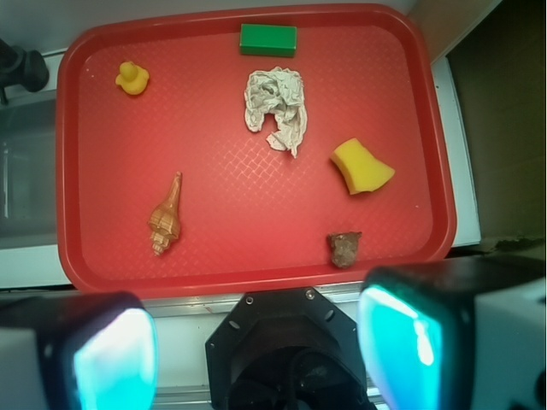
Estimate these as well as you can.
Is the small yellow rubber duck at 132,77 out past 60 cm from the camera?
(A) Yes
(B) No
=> (B) No
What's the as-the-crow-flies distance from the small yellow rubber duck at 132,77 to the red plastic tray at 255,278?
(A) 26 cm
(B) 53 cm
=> (A) 26 cm
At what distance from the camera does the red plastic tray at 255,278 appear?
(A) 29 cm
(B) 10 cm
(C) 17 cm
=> (A) 29 cm
